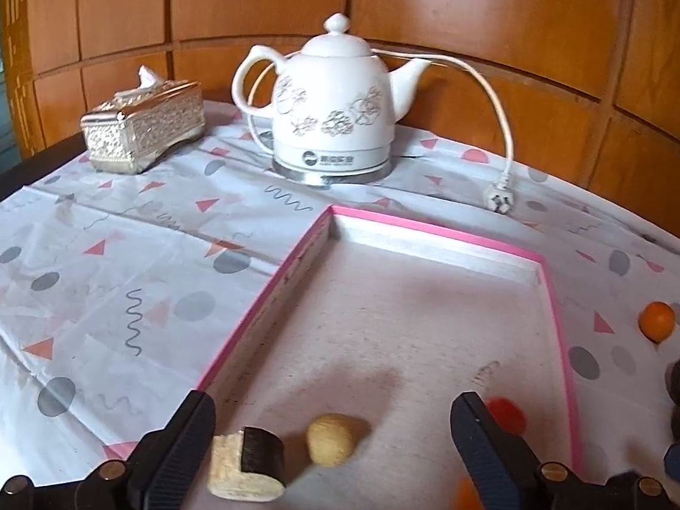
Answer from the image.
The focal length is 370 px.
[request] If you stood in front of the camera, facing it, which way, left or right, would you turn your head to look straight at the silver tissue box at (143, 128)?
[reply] right
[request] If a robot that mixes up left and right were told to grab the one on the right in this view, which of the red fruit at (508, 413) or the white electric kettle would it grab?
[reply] the white electric kettle
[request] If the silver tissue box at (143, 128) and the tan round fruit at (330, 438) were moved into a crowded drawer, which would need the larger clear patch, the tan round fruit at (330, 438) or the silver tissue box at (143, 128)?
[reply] the silver tissue box
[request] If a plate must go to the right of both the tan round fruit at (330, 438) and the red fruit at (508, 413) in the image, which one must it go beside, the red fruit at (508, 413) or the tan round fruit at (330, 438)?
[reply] the red fruit
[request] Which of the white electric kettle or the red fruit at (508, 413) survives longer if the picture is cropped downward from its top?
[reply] the red fruit
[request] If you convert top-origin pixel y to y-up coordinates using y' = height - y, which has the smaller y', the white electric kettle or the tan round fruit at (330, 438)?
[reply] the tan round fruit
